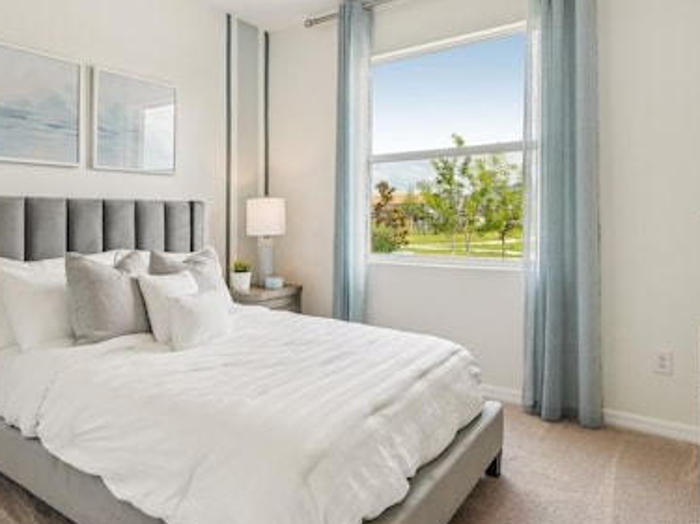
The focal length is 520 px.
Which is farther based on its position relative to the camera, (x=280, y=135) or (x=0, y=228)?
(x=280, y=135)

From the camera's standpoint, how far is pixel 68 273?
2.23m

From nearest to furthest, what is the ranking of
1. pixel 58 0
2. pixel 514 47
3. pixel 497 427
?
pixel 497 427 < pixel 58 0 < pixel 514 47

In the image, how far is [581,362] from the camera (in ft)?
9.90

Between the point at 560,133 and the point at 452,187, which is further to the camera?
the point at 452,187

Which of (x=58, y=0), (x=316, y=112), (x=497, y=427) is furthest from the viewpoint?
(x=316, y=112)

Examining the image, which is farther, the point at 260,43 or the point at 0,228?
the point at 260,43

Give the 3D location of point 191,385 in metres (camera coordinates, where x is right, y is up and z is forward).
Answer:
(-0.53, -0.41, 1.67)

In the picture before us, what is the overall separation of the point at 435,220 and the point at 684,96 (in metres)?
1.51

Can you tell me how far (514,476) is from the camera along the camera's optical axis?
2.42 meters

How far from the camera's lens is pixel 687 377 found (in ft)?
9.52

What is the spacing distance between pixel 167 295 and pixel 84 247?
818 millimetres

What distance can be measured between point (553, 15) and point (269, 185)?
2.31 metres

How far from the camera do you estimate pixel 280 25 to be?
13.7ft

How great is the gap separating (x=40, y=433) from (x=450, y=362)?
5.24ft

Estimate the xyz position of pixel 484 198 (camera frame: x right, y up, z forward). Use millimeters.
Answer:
(867, 414, 3550)

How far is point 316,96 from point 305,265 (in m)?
1.31

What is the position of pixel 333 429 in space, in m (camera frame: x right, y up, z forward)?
(-0.05, -0.45, 1.40)

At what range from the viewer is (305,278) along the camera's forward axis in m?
4.14

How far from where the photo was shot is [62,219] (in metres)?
2.62

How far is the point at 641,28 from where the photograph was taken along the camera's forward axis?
2965 millimetres

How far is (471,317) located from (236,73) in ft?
8.32

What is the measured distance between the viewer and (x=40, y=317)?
2.16 m
